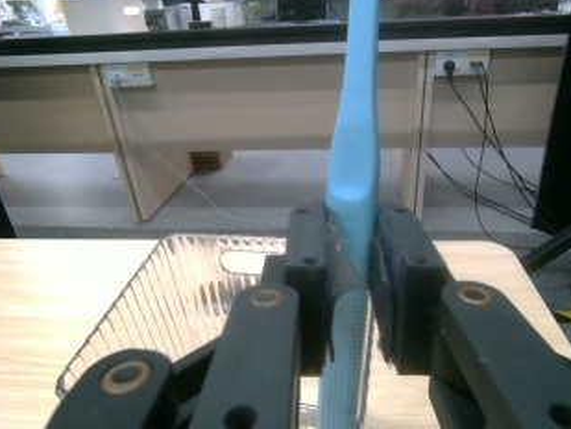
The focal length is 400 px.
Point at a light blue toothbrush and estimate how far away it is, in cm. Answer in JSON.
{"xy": [353, 165], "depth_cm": 9.1}
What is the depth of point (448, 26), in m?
0.91
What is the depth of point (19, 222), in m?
1.88
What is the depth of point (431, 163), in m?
2.10
